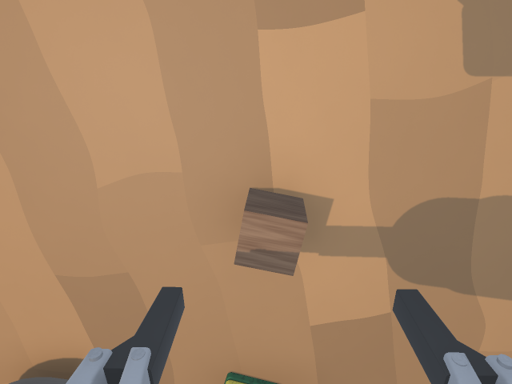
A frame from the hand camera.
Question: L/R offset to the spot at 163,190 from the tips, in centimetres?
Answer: My estimate is 7.7 cm to the left.

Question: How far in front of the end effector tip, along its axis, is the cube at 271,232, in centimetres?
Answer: About 3.1 cm, forward only.

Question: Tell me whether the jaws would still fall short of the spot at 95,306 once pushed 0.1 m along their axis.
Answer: No

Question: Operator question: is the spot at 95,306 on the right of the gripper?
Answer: No

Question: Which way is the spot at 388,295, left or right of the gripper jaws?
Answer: Right, I think.

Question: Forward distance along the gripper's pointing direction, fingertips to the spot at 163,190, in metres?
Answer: About 0.068 m.

